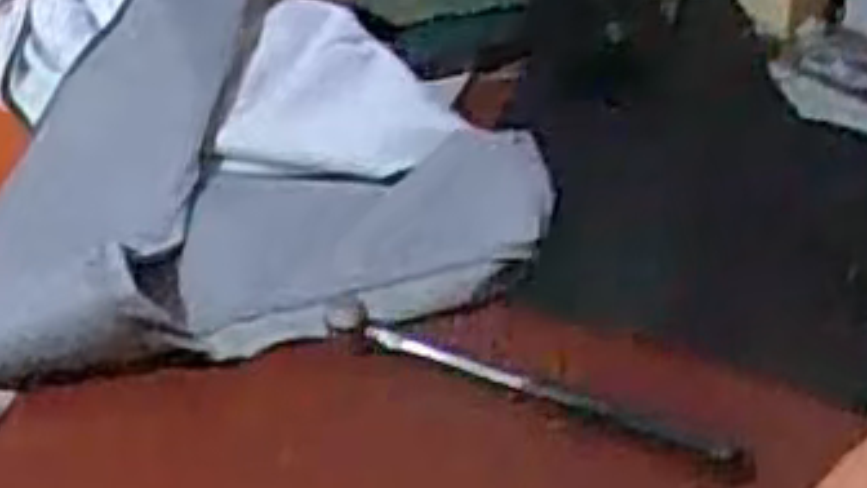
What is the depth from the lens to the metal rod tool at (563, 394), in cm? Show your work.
Opposite edges: (331, 316), (751, 467)
Real size parallel to the image plane ≈ 28.5 cm
Size in the image = sqrt((751 - 331)^2 + (467 - 316)^2) = 446 px
Focal length ≈ 1660 px
Distance = focal length * real size / size in the image = 1660 * 28.5 / 446 = 106.1 cm
